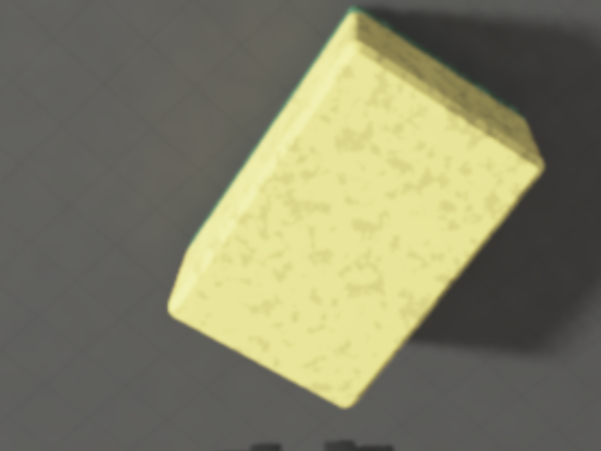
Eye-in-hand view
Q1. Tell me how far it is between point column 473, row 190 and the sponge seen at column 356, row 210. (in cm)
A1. Approximately 2.9 cm.

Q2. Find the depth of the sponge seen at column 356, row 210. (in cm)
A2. Approximately 23.9 cm.

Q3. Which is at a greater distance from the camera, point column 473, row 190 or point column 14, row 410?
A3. Point column 14, row 410.

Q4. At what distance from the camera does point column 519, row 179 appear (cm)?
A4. Approximately 23.3 cm.

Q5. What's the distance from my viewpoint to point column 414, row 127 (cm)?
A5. Approximately 22.8 cm.

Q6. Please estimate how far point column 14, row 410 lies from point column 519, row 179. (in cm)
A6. Approximately 18.0 cm.

